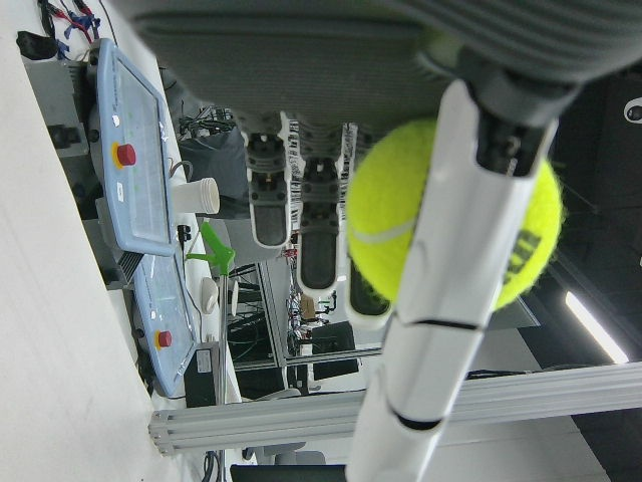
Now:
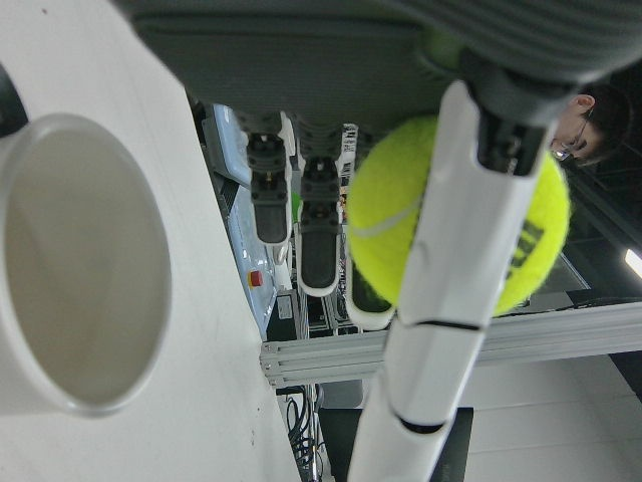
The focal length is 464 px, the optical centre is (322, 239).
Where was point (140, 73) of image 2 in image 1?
[6, 179]
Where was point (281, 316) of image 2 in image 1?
[200, 370]
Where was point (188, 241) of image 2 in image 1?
[55, 328]
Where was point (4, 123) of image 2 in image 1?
out of view
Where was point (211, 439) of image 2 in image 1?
out of view
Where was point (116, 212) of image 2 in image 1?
out of view
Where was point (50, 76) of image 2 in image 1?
out of view
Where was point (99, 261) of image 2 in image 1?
out of view
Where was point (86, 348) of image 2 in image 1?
out of view
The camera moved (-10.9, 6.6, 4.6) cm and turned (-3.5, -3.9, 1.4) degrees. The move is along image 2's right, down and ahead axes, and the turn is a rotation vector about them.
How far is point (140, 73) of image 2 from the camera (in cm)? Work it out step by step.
Same point in image 1: (6, 179)
Lens distortion: small
Without the rotation = (6, 179) rotated by (3.5, 3.9, -1.4) degrees = (46, 160)
Shift in x = 46 − 140 = -94 px
Pixels from centre = 46 − 322 = -276 px
Depth = (focal length × move right − pixels from centre × move ahead) / shift = (464 × (-10.9) − (-276) × 4.6) / (-94) = (-5057.6 − (-1269.6)) / (-94) = -3788 / (-94) = 40.3 cm
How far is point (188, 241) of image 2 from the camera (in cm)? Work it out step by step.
Same point in image 1: (55, 328)
Lens distortion: small
Without the rotation = (55, 328) rotated by (3.5, 3.9, -1.4) degrees = (100, 302)
Shift in x = 100 − 188 = -88 px
Pixels from centre = 100 − 322 = -222 px
Depth = (focal length × move right − pixels from centre × move ahead) / shift = (464 × (-10.9) − (-222) × 4.6) / (-88) = (-5057.6 − (-1021.2)) / (-88) = -4036.4 / (-88) = 45.9 cm
